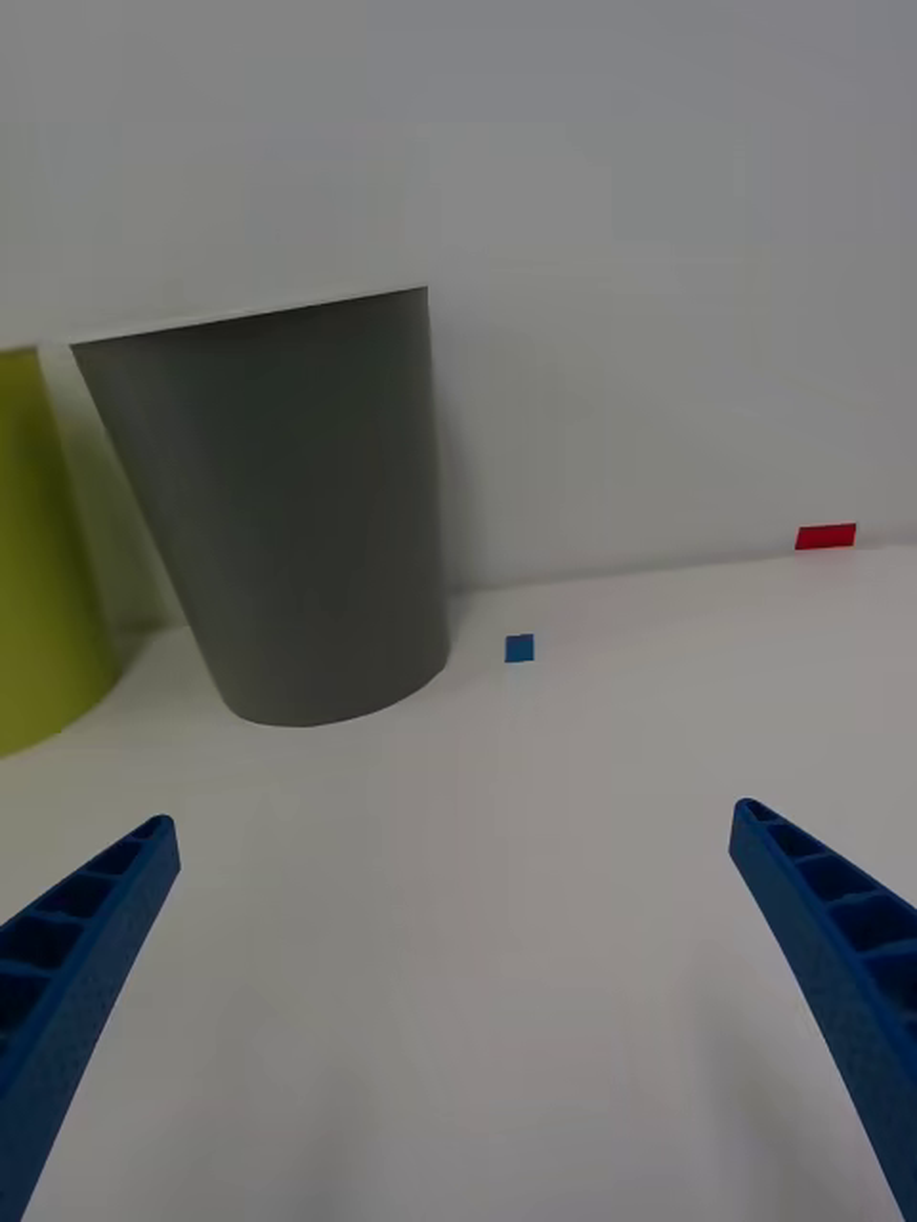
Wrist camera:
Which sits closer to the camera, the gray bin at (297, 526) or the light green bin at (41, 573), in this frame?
The gray bin

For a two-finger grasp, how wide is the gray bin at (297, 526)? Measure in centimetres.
Around 16.6 centimetres

